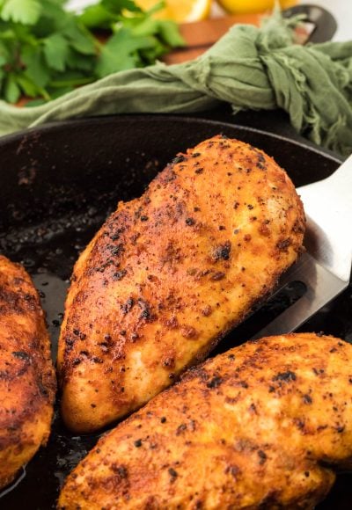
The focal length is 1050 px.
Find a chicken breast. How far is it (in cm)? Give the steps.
Position in the image: (174, 276)
Edges: (63, 416), (269, 157)
Size in pixels = sqrt((269 - 63)^2 + (416 - 157)^2) = 331 px
Real size ≈ 15.5 cm
Distance from the camera = focal length * real size / size in pixels = 1050 * 15.5 / 331 = 49.2 cm
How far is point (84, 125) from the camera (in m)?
0.590
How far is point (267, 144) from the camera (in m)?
0.590
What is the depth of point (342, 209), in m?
0.540
